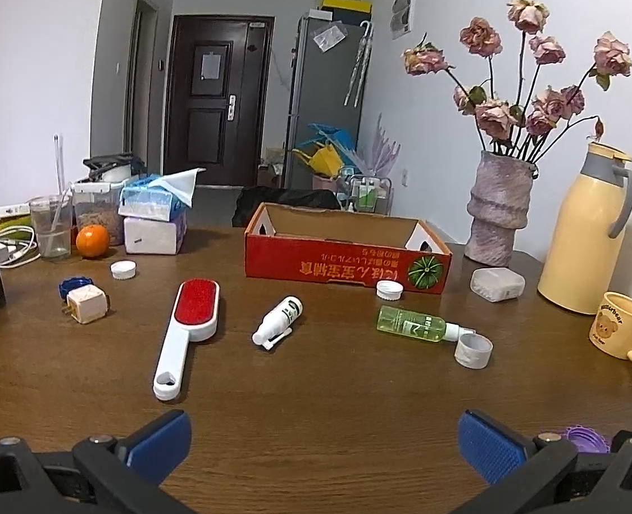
Tell me: pixel (x=257, y=271) or pixel (x=385, y=32), which is nearer the camera? Answer in a sentence.
Between pixel (x=257, y=271) and pixel (x=385, y=32), the one closer to the camera is pixel (x=257, y=271).
Tell me: the cap at pixel (x=584, y=437) or the red cardboard box at pixel (x=348, y=250), which is nearer the camera? Answer in a sentence.
Between the cap at pixel (x=584, y=437) and the red cardboard box at pixel (x=348, y=250), the one closer to the camera is the cap.
Tell me: pixel (x=323, y=129) or pixel (x=531, y=279), which is nearer the camera? Answer in a sentence.
Between pixel (x=323, y=129) and pixel (x=531, y=279), the one closer to the camera is pixel (x=531, y=279).
Tell me: pixel (x=353, y=61) or pixel (x=116, y=173), which is nearer the camera? Answer in a sentence.
Between pixel (x=353, y=61) and pixel (x=116, y=173), the one closer to the camera is pixel (x=116, y=173).
Could you estimate how far pixel (x=629, y=270) is from the camera? Answer in a sentence.
Pixel (x=629, y=270) lies at roughly 73.6 centimeters from the camera.
